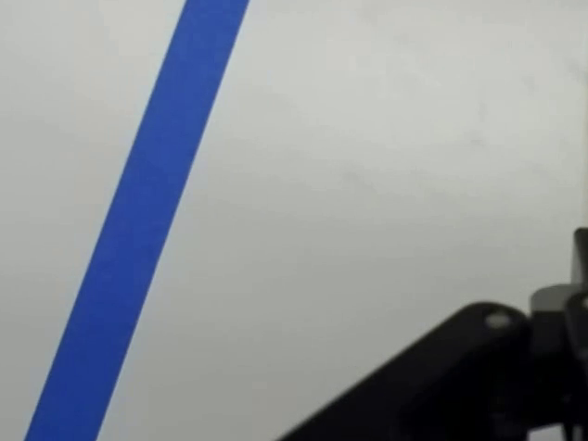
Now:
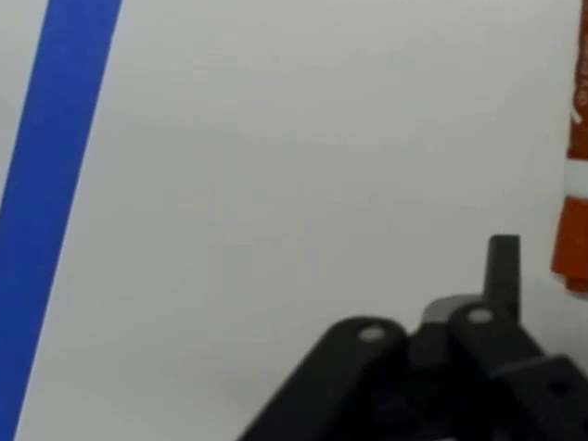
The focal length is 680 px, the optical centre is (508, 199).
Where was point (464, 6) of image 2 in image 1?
[491, 214]
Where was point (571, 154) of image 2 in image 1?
moved
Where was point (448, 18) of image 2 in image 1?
[476, 226]
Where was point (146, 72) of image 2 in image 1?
[187, 294]
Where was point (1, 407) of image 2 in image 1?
out of view
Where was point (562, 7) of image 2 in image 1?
[582, 211]
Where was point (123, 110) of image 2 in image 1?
[162, 332]
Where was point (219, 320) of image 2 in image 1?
out of view
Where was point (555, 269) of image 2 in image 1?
out of view
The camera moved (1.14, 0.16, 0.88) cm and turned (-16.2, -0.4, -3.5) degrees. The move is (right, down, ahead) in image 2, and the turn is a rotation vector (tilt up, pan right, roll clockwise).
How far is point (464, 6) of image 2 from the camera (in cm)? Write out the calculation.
Same point in image 1: (491, 214)
Lens distortion: small
Without the rotation = (491, 214) rotated by (16.2, 0.4, 3.5) degrees = (500, 17)
Parallax in x = 500 − 464 = 36 px
Pixels from centre = 500 − 508 = -8 px
Depth = (focal length × move right − pixels from centre × move ahead) / parallax = (680 × 1.14 − (-8) × 0.88) / 36 = (775.2 − (-7.04)) / 36 = 782.24 / 36 = 21.7 cm
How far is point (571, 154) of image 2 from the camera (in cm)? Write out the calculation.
Same point in image 1: it moved, so can't triangulate
Depth ≈ 20.7 cm
